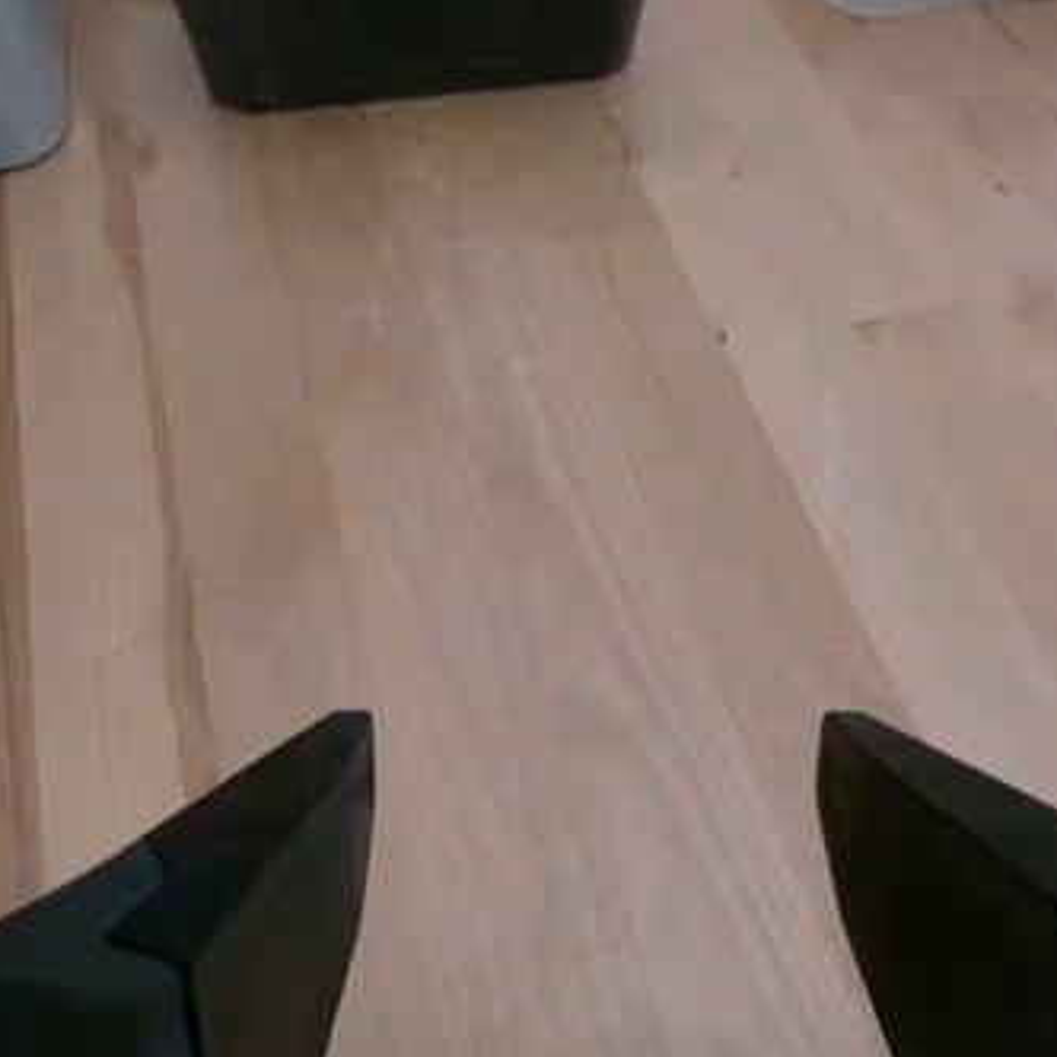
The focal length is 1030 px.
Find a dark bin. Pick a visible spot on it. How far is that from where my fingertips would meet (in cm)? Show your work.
Where the fingertips would meet: pixel (597, 747), depth ≈ 10.9 cm
Dark bin: pixel (297, 52), depth ≈ 38.9 cm
Ahead = object depth − fingertip depth = 38.9 − 10.9 = 28.0 cm
Right of the fingertips ≈ -8.7 cm
Down from the fingertips ≈ -21.7 cm
Distance = √(ahead² + right² + down²) = √(28.0² + (-8.7)² + (-21.7)²) = 36.5 cm
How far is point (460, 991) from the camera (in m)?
0.248
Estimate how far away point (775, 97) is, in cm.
41.8
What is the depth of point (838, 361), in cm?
34.8
